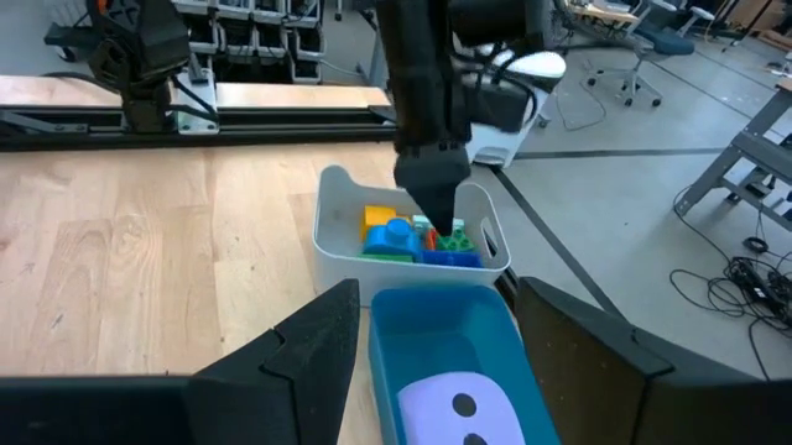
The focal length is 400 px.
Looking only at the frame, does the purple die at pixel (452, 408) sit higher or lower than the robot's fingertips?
lower
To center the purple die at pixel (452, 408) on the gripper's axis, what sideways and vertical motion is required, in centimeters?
right: 3; down: 16
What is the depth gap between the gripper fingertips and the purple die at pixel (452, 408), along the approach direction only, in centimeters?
11
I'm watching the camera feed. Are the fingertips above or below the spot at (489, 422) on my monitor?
above
